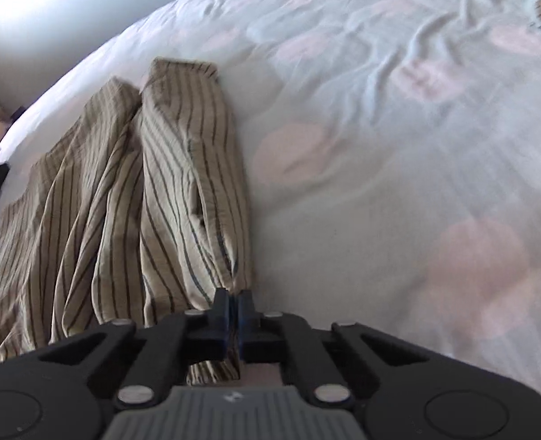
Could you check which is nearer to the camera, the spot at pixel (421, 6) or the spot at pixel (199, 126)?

The spot at pixel (199, 126).

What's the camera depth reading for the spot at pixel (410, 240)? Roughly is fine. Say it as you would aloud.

Seven inches.

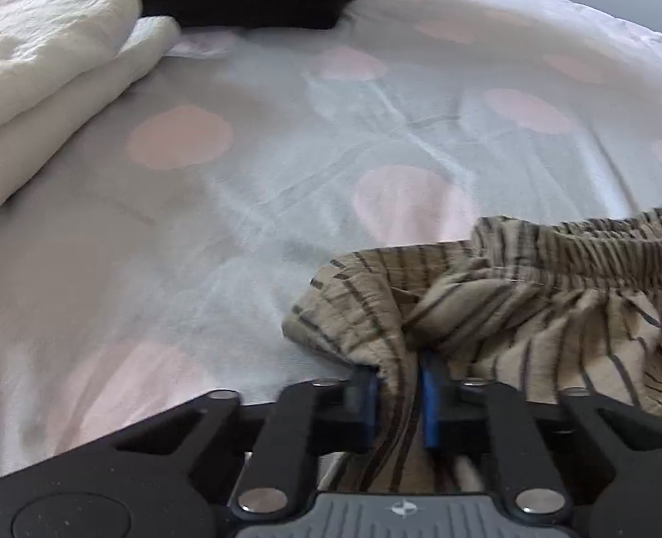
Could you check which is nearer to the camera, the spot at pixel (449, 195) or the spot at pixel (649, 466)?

The spot at pixel (649, 466).

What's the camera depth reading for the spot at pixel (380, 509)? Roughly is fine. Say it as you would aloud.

Two inches.

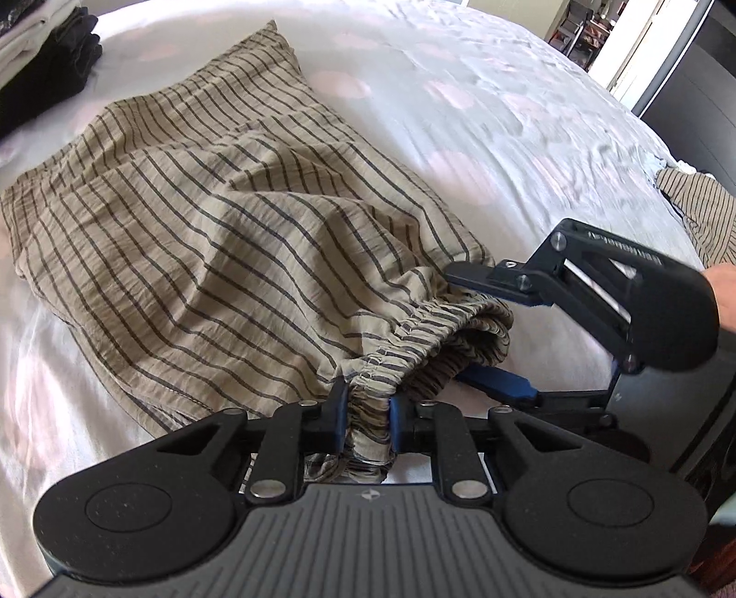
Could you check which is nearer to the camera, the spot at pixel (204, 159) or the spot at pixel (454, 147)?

The spot at pixel (204, 159).

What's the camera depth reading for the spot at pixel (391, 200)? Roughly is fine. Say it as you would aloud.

Eight inches.

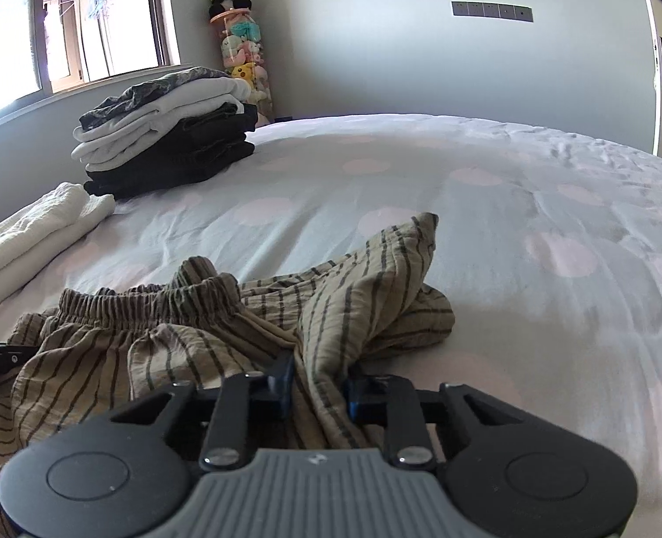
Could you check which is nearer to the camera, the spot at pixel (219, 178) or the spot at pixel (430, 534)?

The spot at pixel (430, 534).

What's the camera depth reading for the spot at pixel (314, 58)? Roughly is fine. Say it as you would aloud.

Sixty-six inches.

